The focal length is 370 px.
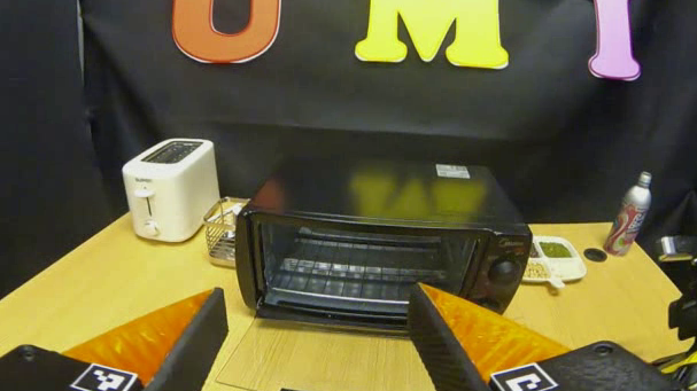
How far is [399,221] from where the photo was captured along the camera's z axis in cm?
37.3

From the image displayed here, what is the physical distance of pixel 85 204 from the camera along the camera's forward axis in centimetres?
74.6

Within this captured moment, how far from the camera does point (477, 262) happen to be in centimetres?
37.8

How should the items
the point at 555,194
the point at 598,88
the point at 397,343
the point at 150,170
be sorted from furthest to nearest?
the point at 555,194
the point at 598,88
the point at 150,170
the point at 397,343

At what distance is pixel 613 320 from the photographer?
415 mm

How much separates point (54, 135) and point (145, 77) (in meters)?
0.271

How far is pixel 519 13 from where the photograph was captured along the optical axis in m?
0.637

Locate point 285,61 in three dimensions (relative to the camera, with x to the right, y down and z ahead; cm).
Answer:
(-13.1, -31.4, 70.5)

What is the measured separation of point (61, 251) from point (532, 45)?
122.7cm

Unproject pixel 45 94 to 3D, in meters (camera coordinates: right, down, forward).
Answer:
(-0.656, -0.217, 0.564)

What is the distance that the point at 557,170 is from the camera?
0.757 metres

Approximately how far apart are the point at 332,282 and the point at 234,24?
2.031 feet

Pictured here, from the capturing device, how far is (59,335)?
33.5cm

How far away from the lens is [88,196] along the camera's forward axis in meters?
0.751

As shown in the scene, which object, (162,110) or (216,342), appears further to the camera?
(162,110)

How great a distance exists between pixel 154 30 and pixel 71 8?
225mm

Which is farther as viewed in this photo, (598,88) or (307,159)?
(598,88)

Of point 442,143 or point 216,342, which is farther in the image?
point 442,143

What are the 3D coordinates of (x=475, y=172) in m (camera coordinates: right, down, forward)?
(0.183, -0.033, 0.503)

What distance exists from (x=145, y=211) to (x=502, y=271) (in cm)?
53.2

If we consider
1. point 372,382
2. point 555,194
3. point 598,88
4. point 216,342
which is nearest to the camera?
point 216,342

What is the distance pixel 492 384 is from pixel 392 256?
0.457 m

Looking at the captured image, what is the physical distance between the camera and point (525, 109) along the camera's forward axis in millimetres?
709
